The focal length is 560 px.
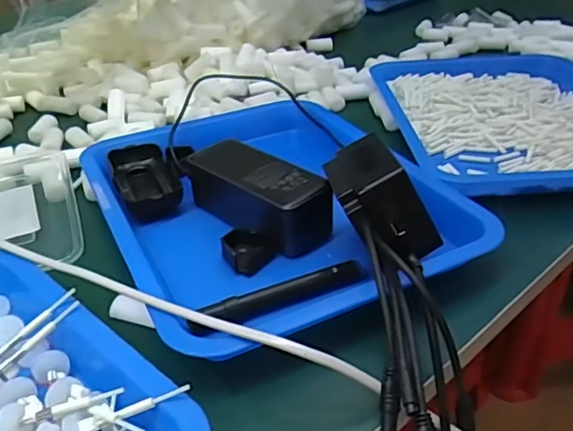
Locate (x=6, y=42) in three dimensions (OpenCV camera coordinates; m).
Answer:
(-0.410, -0.253, 0.821)

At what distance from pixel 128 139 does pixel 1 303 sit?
8.47 inches

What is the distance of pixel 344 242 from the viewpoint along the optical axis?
44.6cm

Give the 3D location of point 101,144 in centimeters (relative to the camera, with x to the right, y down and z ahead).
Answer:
(-18.2, -7.0, 55.2)

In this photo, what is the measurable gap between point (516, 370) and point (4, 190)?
1.06 meters

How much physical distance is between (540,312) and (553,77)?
1.917 ft

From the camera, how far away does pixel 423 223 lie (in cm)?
38.7

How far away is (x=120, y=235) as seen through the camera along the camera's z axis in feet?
1.37

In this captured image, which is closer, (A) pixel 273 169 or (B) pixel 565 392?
(A) pixel 273 169

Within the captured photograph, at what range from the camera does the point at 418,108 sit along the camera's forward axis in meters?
0.64

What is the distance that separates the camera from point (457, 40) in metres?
0.88

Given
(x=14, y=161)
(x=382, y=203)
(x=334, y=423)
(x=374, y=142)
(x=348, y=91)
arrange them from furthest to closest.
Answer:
(x=348, y=91) > (x=14, y=161) > (x=374, y=142) > (x=382, y=203) > (x=334, y=423)

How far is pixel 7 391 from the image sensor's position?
1.045 ft

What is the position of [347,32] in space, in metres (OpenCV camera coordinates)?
(0.108, -0.324, 0.990)

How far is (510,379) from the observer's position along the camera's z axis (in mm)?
1191

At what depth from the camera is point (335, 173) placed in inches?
16.05

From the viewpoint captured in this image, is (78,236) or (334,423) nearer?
(334,423)

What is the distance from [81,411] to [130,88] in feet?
1.64

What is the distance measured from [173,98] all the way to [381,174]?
378mm

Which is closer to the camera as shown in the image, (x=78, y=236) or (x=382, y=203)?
(x=382, y=203)

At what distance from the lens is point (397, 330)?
1.040 ft

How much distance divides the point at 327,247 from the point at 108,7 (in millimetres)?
654

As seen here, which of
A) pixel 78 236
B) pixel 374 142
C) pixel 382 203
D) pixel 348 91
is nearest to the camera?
pixel 382 203
